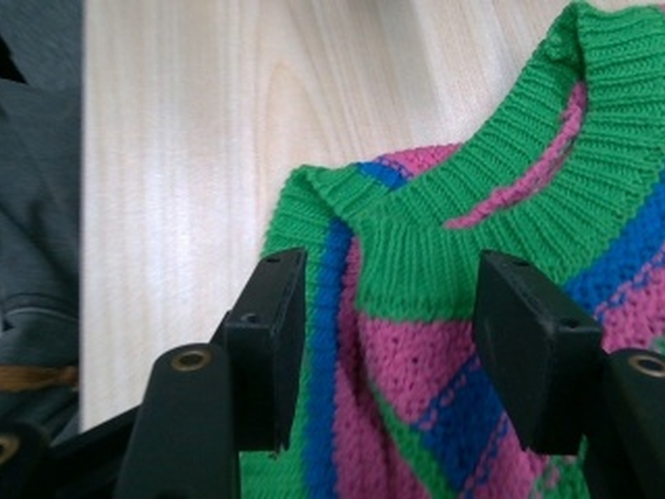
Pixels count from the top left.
the spot at (46, 396)/the wool at (551, 240) closer to camera: the wool at (551, 240)
the spot at (350, 156)/the spot at (533, 304) closer to camera: the spot at (533, 304)
the spot at (572, 46)/the spot at (109, 59) closer to camera: the spot at (572, 46)
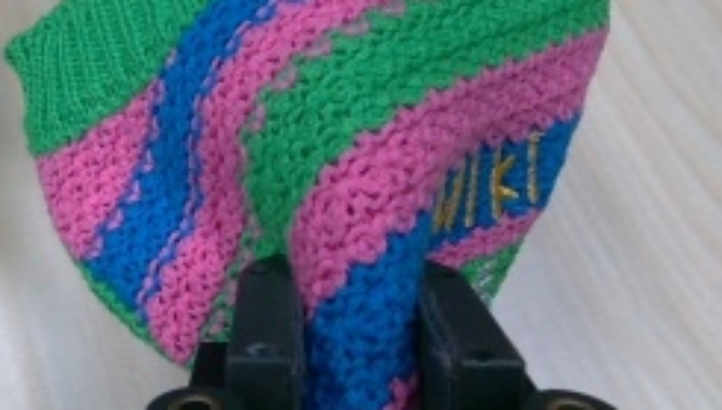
the spot at (13, 281)/the spot at (331, 207) closer to camera: the spot at (331, 207)
